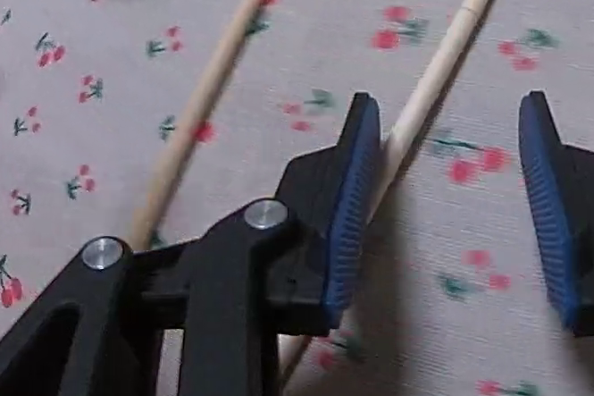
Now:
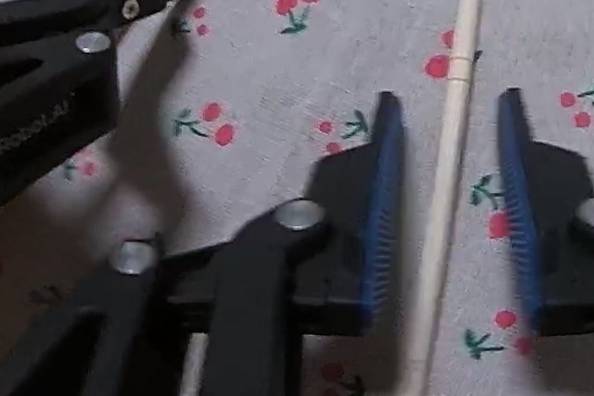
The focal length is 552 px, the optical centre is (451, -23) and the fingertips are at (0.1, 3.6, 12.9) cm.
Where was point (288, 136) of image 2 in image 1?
[259, 124]
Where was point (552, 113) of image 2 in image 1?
[497, 64]
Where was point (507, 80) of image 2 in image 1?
[453, 42]
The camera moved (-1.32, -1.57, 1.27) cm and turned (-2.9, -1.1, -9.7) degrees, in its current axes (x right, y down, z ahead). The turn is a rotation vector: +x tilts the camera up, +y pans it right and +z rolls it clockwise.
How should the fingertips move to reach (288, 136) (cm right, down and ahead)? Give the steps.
Same point in image 1: (259, 124)
Lens distortion: large, but it has little effect on this depth
Corrected for the turn = (259, 124) rotated by (2.9, 1.1, 9.7) degrees = (253, 61)
Shift in y = 61 - 136 = -75 px
Pixels from centre = 61 - (-23) = 84 px
Depth = (focal length · move down - pixels from centre · move ahead) / shift = (552 · (-1.57) - 84 · 1.27) / (-75) = (-866.64 - 106.68) / (-75) = -973.32 / (-75) = 13.0 cm
Right of the camera ≈ -4.1 cm
Down from the camera ≈ 4.0 cm
From the fingertips = (right, down, depth) - fingertips = (-4.1, 4.0, 13.0) - (0.1, 3.6, 12.9) = (-4.2, 0.4, 0.1) cm
Between the fingers? maybe
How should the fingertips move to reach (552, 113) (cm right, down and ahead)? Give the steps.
Same point in image 1: (497, 64)
Lens distortion: small
Corrected for the turn = (497, 64) rotated by (2.9, 1.1, 9.7) degrees = (494, 43)
Shift in y = 43 - 113 = -70 px
Pixels from centre = 43 - (-23) = 66 px
Depth = (focal length · move down - pixels from centre · move ahead) / shift = (552 · (-1.57) - 66 · 1.27) / (-70) = (-866.64 - 83.82) / (-70) = -950.46 / (-70) = 13.6 cm
Right of the camera ≈ 2.6 cm
Down from the camera ≈ 3.5 cm
From the fingertips = (right, down, depth) - fingertips = (2.6, 3.5, 13.6) - (0.1, 3.6, 12.9) = (2.5, -0.1, 0.7) cm
Between the fingers? maybe
